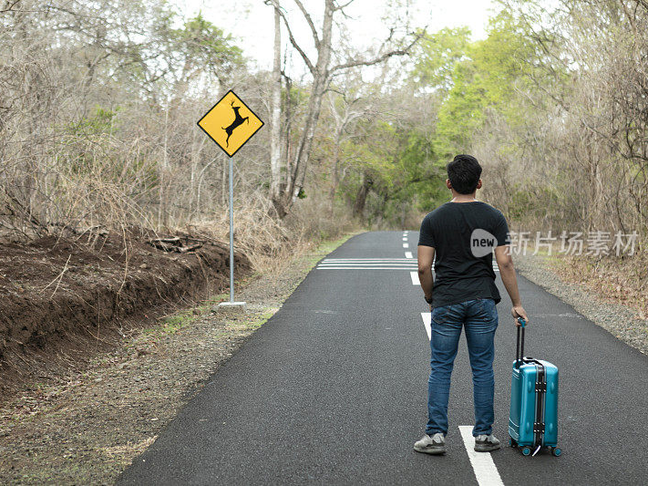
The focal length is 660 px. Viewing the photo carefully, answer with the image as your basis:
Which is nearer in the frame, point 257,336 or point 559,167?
point 257,336

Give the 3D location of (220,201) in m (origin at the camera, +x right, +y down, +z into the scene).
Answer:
(-3.21, -1.30, 20.24)

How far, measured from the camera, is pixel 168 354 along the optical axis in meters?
7.33

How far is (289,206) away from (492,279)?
1837 centimetres

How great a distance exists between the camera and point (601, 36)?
13643 mm

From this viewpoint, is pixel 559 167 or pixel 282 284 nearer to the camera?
pixel 282 284

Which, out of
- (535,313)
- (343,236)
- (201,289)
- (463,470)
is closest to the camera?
(463,470)

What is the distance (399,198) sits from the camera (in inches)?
2241

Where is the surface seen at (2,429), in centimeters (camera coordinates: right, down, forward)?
(-236, 137, 477)

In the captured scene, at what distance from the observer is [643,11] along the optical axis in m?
12.1

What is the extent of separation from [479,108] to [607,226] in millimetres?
32053

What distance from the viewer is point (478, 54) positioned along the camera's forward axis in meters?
36.0

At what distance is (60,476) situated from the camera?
3.91 m

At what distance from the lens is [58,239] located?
963 centimetres

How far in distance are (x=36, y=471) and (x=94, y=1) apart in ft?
51.8

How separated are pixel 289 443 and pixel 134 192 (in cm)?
1015

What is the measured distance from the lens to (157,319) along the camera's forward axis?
949 centimetres

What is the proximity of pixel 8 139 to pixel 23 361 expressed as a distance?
3.06m

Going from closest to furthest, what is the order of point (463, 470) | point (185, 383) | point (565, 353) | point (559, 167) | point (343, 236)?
point (463, 470)
point (185, 383)
point (565, 353)
point (559, 167)
point (343, 236)

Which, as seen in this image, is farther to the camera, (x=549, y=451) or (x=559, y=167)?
(x=559, y=167)

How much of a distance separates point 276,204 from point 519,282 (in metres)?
9.92

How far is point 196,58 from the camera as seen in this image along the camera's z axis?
2100 cm

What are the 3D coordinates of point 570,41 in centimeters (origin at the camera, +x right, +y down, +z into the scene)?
(545, -445, 1466)
